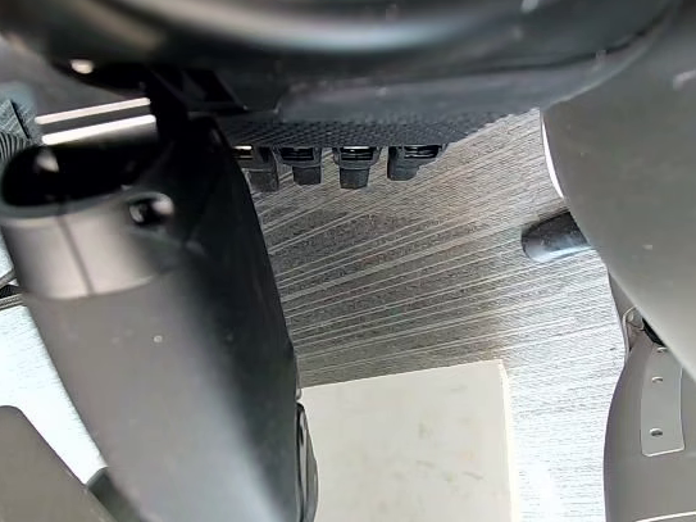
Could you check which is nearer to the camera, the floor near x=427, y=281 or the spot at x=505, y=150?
The spot at x=505, y=150.
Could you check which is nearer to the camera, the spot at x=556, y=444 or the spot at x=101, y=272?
The spot at x=101, y=272.
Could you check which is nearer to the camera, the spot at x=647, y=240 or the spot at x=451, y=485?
The spot at x=647, y=240.
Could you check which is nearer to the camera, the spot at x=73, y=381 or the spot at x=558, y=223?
The spot at x=73, y=381.
